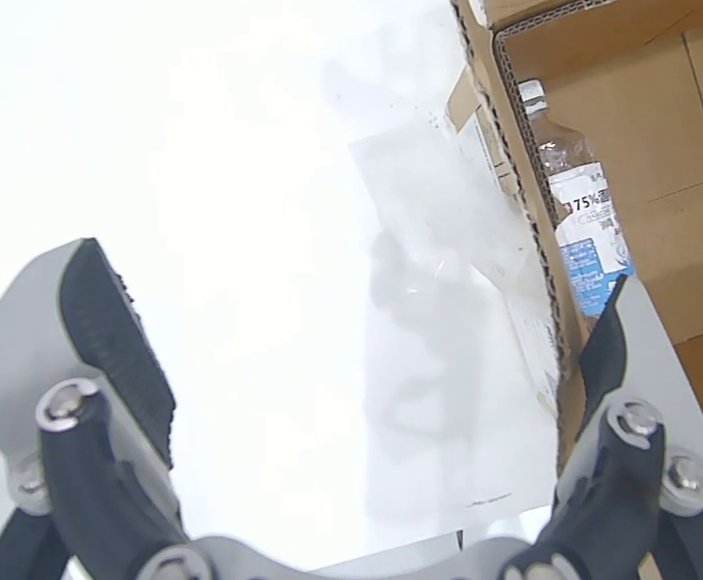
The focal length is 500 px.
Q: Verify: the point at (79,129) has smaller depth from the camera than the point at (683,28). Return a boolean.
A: false
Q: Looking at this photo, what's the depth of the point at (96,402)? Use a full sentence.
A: The point at (96,402) is at a depth of 7.9 centimetres.
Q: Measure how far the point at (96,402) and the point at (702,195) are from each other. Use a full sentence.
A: In the real scene, the point at (96,402) and the point at (702,195) are separated by 41.8 centimetres, point to point.
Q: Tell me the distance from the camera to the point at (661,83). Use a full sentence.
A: The point at (661,83) sits 34.3 centimetres from the camera.
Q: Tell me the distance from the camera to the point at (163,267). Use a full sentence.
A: From the lens, the point at (163,267) is about 39.7 centimetres away.
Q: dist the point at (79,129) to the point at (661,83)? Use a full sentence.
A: The real-world distance between the point at (79,129) and the point at (661,83) is approximately 44.8 centimetres.
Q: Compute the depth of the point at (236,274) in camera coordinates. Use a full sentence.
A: Relative to the camera, the point at (236,274) sits at a depth of 39.4 centimetres.
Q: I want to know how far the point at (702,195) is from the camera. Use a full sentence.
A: The range from the camera to the point at (702,195) is 35.2 centimetres.
